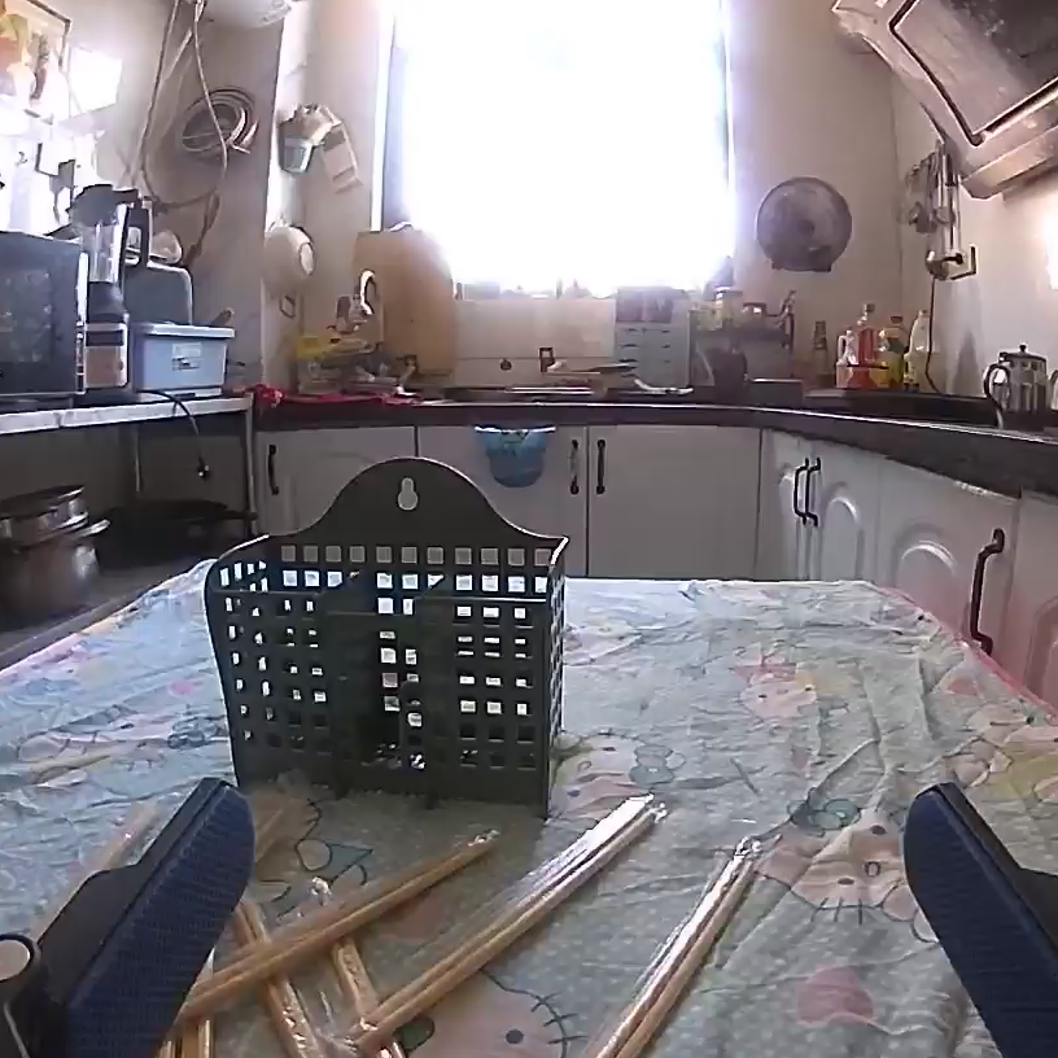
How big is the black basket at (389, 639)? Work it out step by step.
Actual size ≈ 17.5 cm
Edges: (369, 788), (401, 461)
Size in the image = √((401 - 369)² + (788 - 461)²) = 329 px
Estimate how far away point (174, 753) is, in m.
0.419
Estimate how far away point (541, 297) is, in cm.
235.5
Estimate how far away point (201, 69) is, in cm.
170.9
